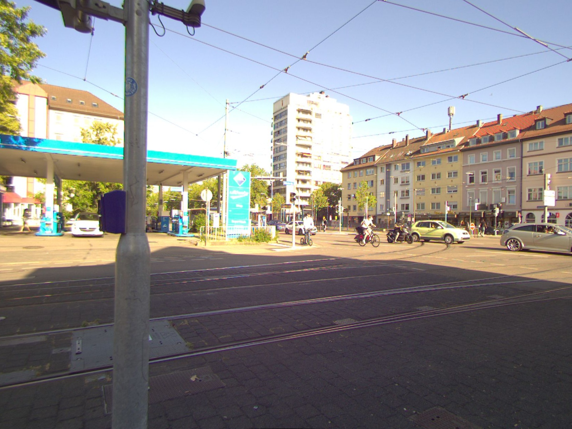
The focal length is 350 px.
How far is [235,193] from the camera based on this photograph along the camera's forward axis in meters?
19.8

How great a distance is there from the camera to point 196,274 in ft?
26.9

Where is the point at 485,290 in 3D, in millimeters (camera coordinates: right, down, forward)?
(3956, 1441, 6960)

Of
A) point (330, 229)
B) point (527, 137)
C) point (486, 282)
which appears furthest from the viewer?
point (527, 137)

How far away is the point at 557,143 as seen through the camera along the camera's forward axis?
50.5m

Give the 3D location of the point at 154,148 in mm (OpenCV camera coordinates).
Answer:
(-8079, -3880, 21582)

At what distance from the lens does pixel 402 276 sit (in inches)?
326

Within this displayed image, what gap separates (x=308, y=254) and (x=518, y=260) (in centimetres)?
734

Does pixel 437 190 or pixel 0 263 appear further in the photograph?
pixel 437 190

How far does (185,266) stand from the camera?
964 cm

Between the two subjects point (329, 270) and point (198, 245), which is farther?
point (198, 245)

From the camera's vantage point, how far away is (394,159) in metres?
76.5

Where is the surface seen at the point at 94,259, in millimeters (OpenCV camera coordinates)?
(-6499, 1465, 11915)

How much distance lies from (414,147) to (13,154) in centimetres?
6935

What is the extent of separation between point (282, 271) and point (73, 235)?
16.5 metres

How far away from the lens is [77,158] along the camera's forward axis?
22.3m

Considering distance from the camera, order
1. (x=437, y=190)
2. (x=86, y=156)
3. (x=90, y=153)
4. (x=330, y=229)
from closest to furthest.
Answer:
1. (x=90, y=153)
2. (x=86, y=156)
3. (x=330, y=229)
4. (x=437, y=190)

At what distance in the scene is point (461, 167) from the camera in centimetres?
6324

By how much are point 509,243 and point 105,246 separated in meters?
19.0

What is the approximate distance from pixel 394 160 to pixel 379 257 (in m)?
68.7

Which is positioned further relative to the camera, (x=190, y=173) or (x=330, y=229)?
(x=330, y=229)

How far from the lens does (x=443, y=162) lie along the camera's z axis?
6637 centimetres

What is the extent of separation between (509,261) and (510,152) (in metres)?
54.1
